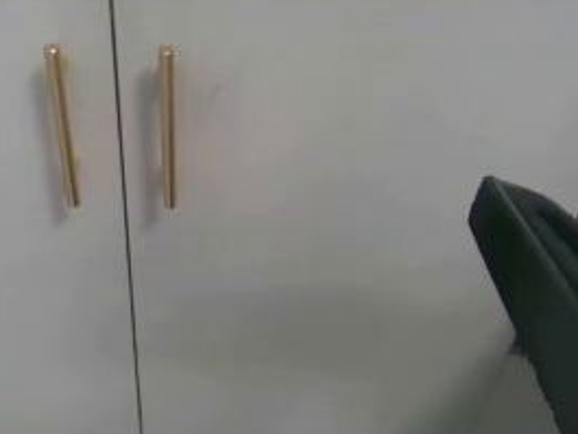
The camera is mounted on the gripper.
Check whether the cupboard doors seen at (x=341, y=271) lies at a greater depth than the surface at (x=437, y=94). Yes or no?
yes
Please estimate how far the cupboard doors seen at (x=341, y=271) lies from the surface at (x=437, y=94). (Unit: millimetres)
About 206 millimetres.
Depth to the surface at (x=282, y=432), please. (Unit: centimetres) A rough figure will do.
91 centimetres, roughly.
